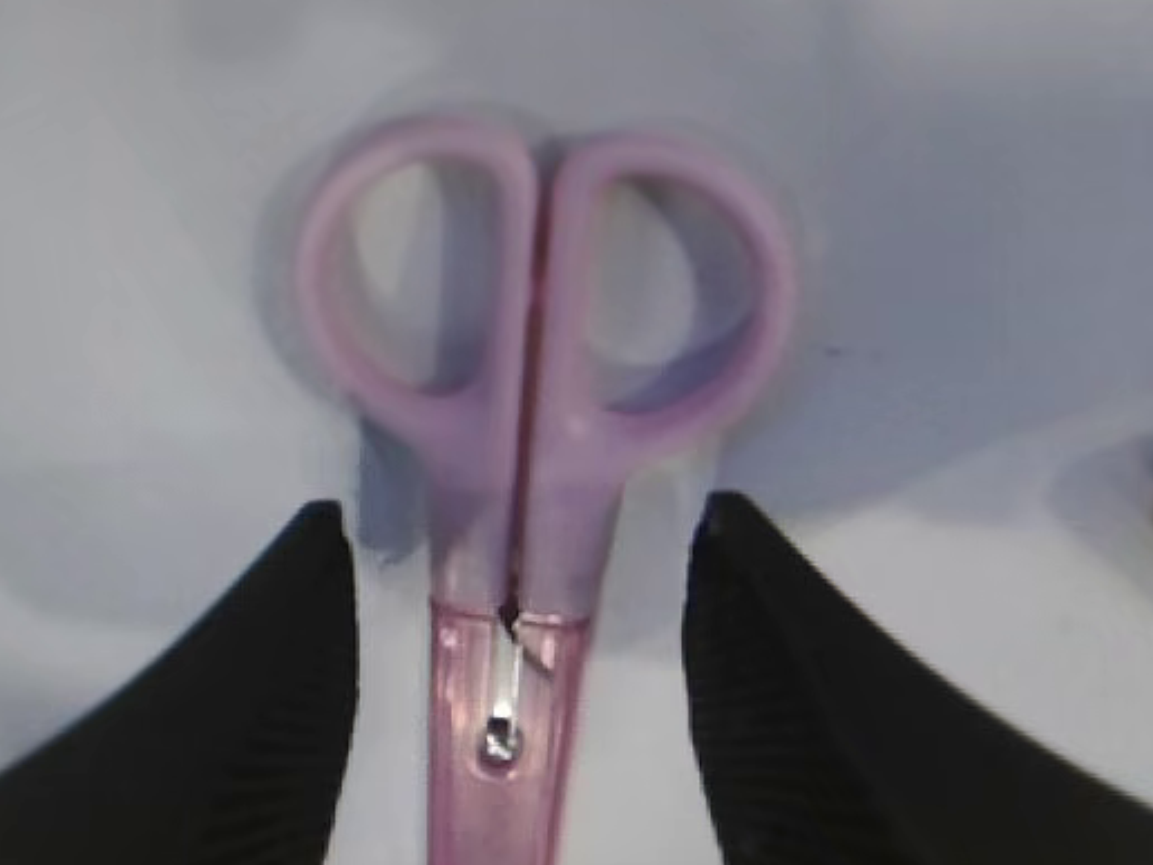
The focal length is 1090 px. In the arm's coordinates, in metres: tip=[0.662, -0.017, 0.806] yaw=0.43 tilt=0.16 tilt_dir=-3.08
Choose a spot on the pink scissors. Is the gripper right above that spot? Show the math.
Pink scissors: at (526, 461)
Spot straight below the gripper: (516, 508)
Gap right in the picture ≈ 0.001 m
Gap up in the picture ≈ 0.005 m
Picture right, in the arm's axes = (cos(yaw), sin(yaw)) = (cos(0.43), sin(0.43)) = (0.909, 0.417)
Picture up, in the arm's axes = (-sin(yaw), cos(yaw)) = (-0.417, 0.909)
Move = gap right × picture right + gap up × picture up = 0.001 × (0.909, 0.417) + 0.005 × (-0.417, 0.909) = (-0.001, 0.005) m
New position = tip + move = (0.662, -0.017) + (-0.001, 0.005) = (0.661, -0.012) m
Distance to move = √((-0.001)² + 0.005²) = 0.005 m
Lined up (within 0.02 m)? 0.005 < 0.02, so yes
